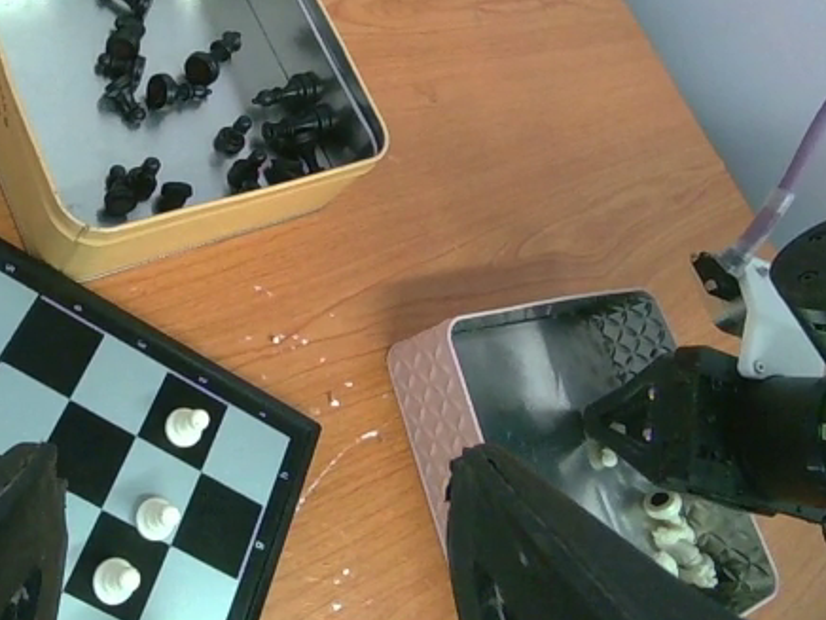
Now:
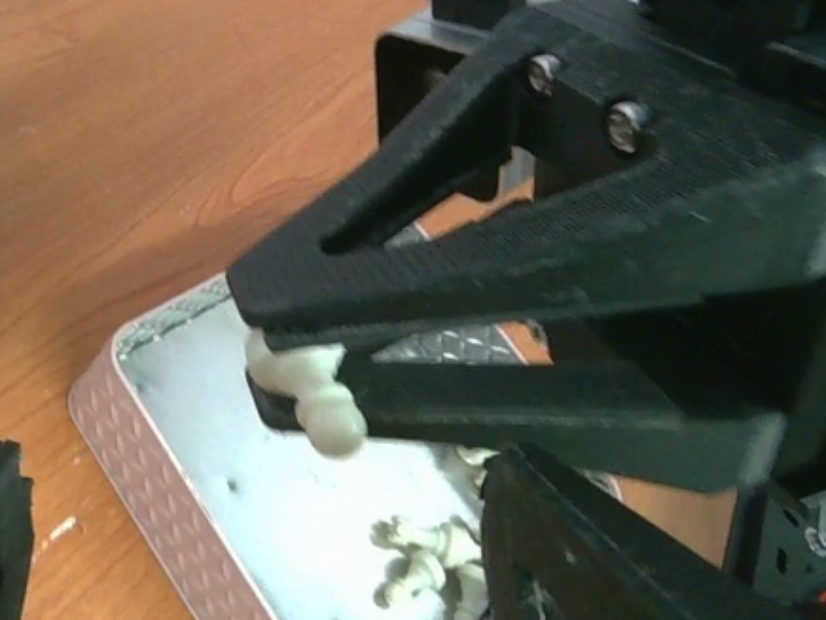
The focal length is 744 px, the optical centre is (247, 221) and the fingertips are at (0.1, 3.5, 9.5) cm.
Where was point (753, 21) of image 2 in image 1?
out of view
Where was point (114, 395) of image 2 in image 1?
[439, 359]
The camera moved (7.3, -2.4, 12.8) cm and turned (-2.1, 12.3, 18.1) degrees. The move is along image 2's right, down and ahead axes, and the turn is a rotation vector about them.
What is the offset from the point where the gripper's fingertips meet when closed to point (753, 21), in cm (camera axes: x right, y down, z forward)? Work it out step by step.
In image 1: out of view, so can't triangulate
Depth: about 10.9 cm
Right of the camera = (x - centre x) * depth / focal length = (753 - 247) * 10.9 / 744 = 7.4 cm
Down from the camera = (y - centre y) * depth / focal length = (21 - 221) * 10.9 / 744 = -2.9 cm
Offset = (right, down, depth) - fingertips = (7.4, -2.9, 10.9) - (0.1, 3.5, 9.5) = (7.3, -6.4, 1.4) cm
Between the fingers? no
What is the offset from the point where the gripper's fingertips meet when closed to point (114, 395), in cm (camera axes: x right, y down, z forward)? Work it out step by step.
In image 1: (439, 359)
Lens distortion: small
With the camera's turn undone = (439, 359) rotated by (2.1, -12.3, -18.1) degrees = (305, 288)
Disparity in x = 305 - 114 = 191 px
Pixels from centre = 305 - 247 = 58 px
Depth = (focal length * move right - pixels from centre * move ahead) / disparity = (744 * 7.3 - 58 * 12.8) / 191 = (5431.2 - 742.4) / 191 = 4688.8 / 191 = 24.5 cm
Right of the camera = (x - centre x) * depth / focal length = (114 - 247) * 24.5 / 744 = -4.4 cm
Down from the camera = (y - centre y) * depth / focal length = (395 - 221) * 24.5 / 744 = 5.7 cm
Offset = (right, down, depth) - fingertips = (-4.4, 5.7, 24.5) - (0.1, 3.5, 9.5) = (-4.5, 2.2, 15.0) cm
Between the fingers? no
